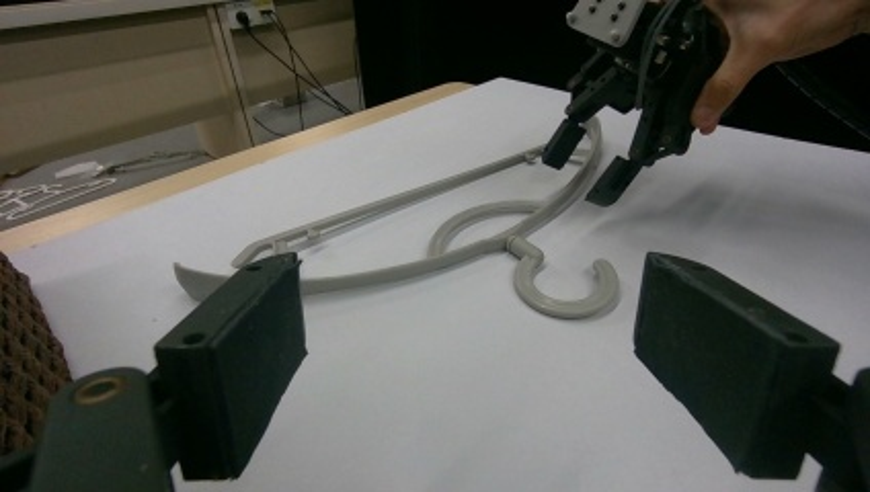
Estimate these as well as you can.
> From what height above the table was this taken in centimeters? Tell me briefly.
The camera is at 19.8 cm.
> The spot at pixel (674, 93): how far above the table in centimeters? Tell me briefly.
It's 10.2 cm up.
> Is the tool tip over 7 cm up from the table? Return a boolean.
true
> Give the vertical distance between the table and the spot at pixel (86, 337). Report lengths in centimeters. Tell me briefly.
It's 0.0 cm up.
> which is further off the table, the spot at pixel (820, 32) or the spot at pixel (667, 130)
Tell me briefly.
The spot at pixel (820, 32) is higher.
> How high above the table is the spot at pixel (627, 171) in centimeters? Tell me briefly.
It's 4.6 cm up.
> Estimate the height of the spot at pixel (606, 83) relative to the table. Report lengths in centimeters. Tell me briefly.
Its height is 9.6 cm.
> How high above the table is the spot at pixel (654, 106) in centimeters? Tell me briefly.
Its height is 9.2 cm.
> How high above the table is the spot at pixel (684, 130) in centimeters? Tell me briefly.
Its height is 7.9 cm.
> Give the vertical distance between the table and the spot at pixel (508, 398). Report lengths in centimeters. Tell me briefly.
Its height is 0.0 cm.
